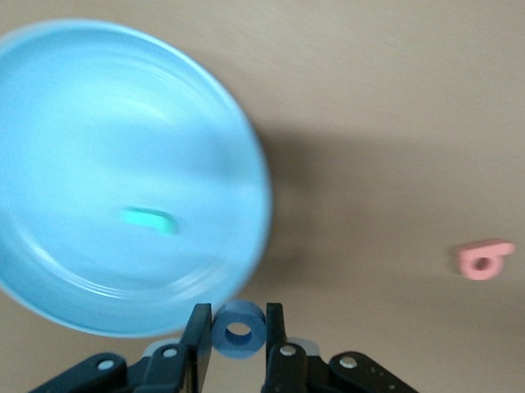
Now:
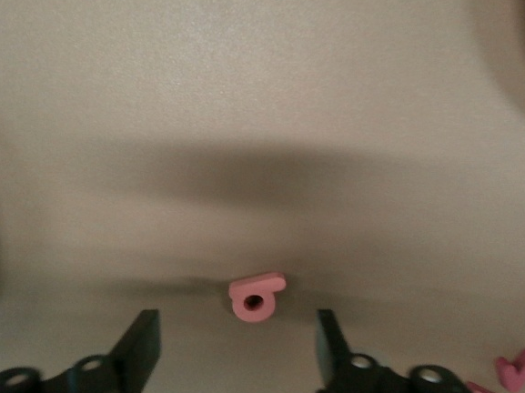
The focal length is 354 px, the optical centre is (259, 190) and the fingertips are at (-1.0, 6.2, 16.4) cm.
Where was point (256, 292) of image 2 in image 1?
[484, 255]
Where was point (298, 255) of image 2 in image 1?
[524, 224]
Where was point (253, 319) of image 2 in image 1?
[480, 278]
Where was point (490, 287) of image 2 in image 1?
out of view
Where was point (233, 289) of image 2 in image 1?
[462, 252]
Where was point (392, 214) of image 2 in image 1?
out of view
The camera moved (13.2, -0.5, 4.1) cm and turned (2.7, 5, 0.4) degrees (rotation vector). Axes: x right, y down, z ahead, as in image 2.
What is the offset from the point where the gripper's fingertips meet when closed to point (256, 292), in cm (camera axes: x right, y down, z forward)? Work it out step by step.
Match in image 1: (484, 255)
Lens distortion: small
Corrected for the turn = (484, 255) rotated by (-2.7, -5, -0.4) degrees = (445, 267)
Disparity in x = 445 - 256 = 189 px
Pixels from centre = 445 - 259 = 186 px
Depth = (focal length × move right - pixels from centre × move ahead) / disparity = (354 × 13.2 - 186 × 4.1) / 189 = (4672.8 - 762.6) / 189 = 3910.2 / 189 = 20.7 cm
Right of the camera = (x - centre x) × depth / focal length = (256 - 259) × 20.7 / 354 = -0.2 cm
Down from the camera = (y - centre y) × depth / focal length = (292 - 190) × 20.7 / 354 = 6.0 cm
From the fingertips = (right, down, depth) - fingertips = (-0.2, 6.0, 20.7) - (-1.0, 6.2, 16.4) = (0.8, -0.2, 4.3) cm
Between the fingers? no
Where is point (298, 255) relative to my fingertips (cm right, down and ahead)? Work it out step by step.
Match in image 1: (524, 224)
Lens distortion: small
Corrected for the turn = (524, 224) rotated by (-2.7, -5, -0.4) degrees = (480, 237)
Disparity in x = 480 - 298 = 182 px
Pixels from centre = 480 - 259 = 221 px
Depth = (focal length × move right - pixels from centre × move ahead) / disparity = (354 × 13.2 - 221 × 4.1) / 182 = (4672.8 - 906.1) / 182 = 3766.7 / 182 = 20.7 cm
Right of the camera = (x - centre x) × depth / focal length = (298 - 259) × 20.7 / 354 = 2.3 cm
Down from the camera = (y - centre y) × depth / focal length = (255 - 190) × 20.7 / 354 = 3.8 cm
From the fingertips = (right, down, depth) - fingertips = (2.3, 3.8, 20.7) - (-1.0, 6.2, 16.4) = (3.3, -2.4, 4.3) cm
Between the fingers? no
